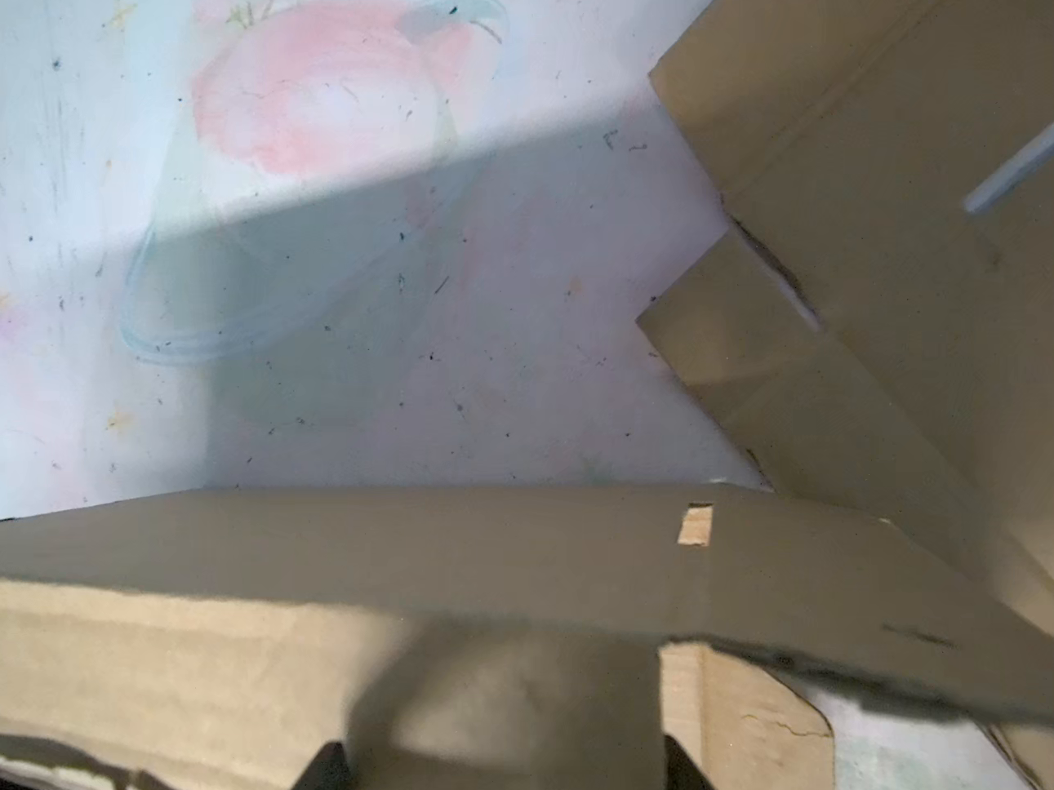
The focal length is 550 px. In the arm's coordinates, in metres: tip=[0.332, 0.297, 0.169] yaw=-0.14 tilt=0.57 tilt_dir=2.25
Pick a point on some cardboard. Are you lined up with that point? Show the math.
Cardboard: at (1013, 396)
Where the gripper would land: (484, 767)
Gap right in the image ≈ 0.119 m
Gap up in the image ≈ 0.061 m
Image right, in the arm's axes = (cos(yaw), sin(yaw)) = (cos(-0.14), sin(-0.14)) = (0.990, -0.140)
Image up, in the arm's axes = (-sin(yaw), cos(yaw)) = (0.140, 0.990)
Move = gap right * image right + gap up * image up = 0.119 * (0.990, -0.140) + 0.061 * (0.140, 0.990) = (0.126, 0.044) m
New position = tip + move = (0.332, 0.297) + (0.126, 0.044) = (0.458, 0.341) m
Distance to move = sqrt(0.126^2 + 0.044^2) = 0.133 m
Lined up (within 0.02 m)? 0.133 >= 0.02, so no
